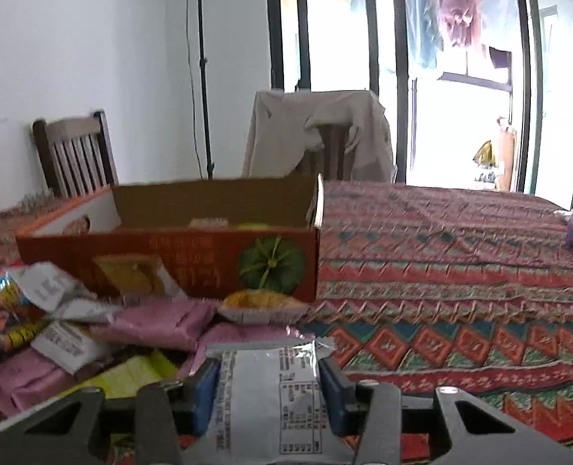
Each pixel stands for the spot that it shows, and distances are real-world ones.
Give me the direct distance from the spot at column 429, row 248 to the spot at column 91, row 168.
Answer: 114.6 centimetres
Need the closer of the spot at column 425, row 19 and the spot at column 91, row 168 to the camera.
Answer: the spot at column 91, row 168
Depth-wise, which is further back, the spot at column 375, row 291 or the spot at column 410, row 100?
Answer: the spot at column 410, row 100
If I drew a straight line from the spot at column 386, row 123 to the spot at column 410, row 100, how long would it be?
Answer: 99.3 centimetres
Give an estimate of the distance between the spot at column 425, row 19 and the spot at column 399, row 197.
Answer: 227.0 centimetres
